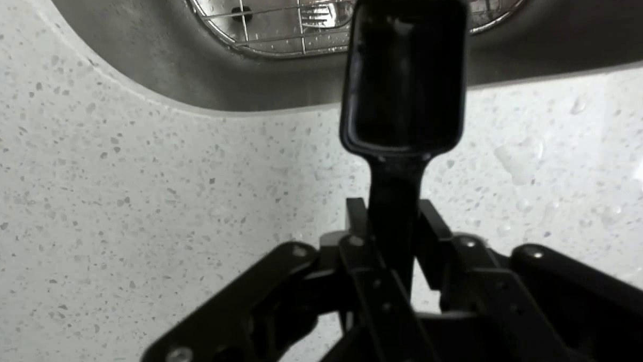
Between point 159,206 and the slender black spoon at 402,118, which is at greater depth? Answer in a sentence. Point 159,206 is deeper.
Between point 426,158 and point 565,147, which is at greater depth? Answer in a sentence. Point 565,147 is deeper.
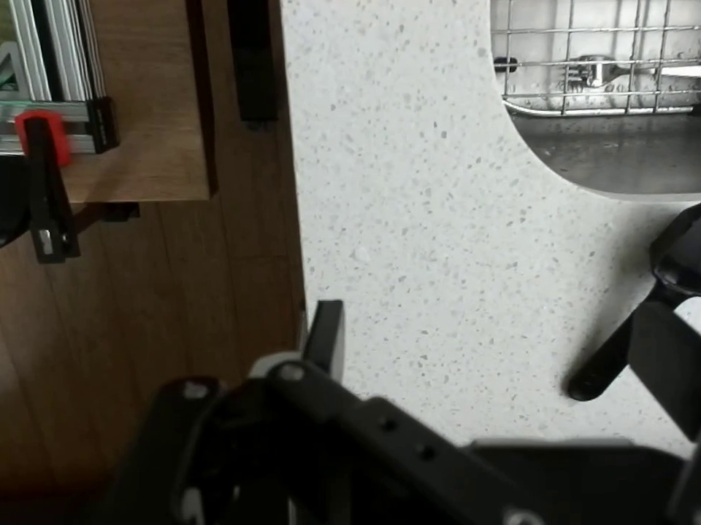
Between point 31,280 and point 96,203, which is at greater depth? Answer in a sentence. Point 31,280 is deeper.
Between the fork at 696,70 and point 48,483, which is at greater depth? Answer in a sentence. Point 48,483 is deeper.
